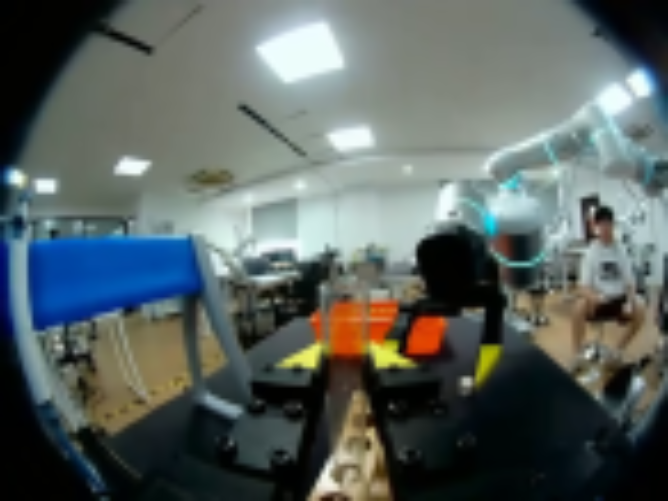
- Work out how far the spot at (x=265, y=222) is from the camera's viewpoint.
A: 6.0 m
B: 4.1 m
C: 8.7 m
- A: 6.0 m
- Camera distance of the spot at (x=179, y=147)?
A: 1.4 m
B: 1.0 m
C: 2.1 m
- C: 2.1 m
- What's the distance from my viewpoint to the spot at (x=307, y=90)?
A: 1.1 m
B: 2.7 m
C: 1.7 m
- C: 1.7 m
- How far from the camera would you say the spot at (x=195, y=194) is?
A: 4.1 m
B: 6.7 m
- A: 4.1 m
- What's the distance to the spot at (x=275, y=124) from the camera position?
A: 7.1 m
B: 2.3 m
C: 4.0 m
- B: 2.3 m
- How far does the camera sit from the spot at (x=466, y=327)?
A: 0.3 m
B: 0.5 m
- B: 0.5 m
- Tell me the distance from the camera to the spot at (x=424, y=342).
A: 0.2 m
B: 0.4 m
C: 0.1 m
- B: 0.4 m
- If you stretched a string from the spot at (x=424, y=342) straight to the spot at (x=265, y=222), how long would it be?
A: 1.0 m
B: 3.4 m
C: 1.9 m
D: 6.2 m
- D: 6.2 m
